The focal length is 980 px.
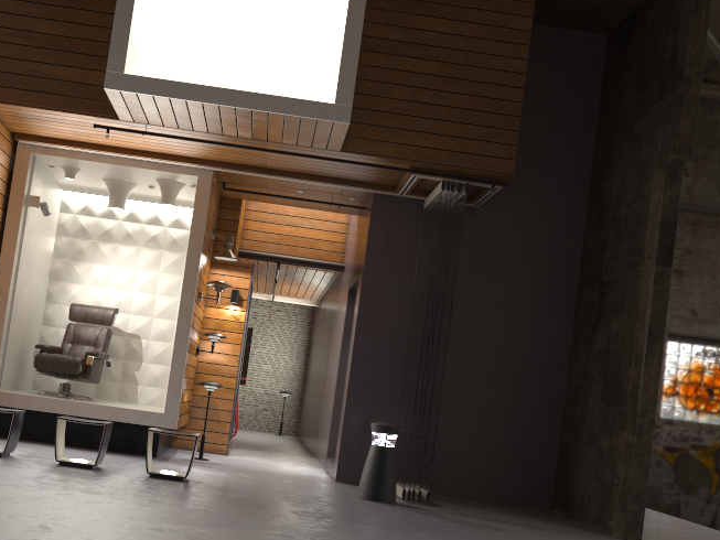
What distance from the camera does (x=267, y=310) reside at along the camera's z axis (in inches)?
767

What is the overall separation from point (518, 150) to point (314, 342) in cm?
812

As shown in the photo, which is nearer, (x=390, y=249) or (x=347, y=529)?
(x=347, y=529)

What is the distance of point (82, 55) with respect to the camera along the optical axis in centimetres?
877

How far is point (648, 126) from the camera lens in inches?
360

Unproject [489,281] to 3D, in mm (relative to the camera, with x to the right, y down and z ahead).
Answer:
(1344, 127, 10350)

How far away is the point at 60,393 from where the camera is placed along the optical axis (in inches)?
410

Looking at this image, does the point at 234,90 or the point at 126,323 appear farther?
the point at 126,323

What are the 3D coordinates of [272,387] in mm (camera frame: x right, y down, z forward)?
(-1734, 2339, 19298)

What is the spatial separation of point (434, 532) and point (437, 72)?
168 inches

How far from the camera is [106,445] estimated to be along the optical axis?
8.07 metres

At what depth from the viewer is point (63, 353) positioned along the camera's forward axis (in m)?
10.8

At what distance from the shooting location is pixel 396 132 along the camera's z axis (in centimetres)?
899

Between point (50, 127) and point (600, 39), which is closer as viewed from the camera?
point (50, 127)

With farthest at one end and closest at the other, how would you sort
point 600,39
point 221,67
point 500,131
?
point 600,39 > point 221,67 > point 500,131

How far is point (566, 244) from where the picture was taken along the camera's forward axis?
10.5 m

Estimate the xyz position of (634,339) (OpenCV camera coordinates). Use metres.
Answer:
(2.38, 0.61, 8.65)

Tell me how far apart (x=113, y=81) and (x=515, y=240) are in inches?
182

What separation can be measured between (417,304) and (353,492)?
6.35 ft

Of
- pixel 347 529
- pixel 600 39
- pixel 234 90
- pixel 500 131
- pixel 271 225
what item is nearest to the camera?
pixel 347 529

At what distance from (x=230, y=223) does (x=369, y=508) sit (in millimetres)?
4888

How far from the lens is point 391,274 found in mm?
10253

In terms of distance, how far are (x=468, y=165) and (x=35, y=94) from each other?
12.9 feet
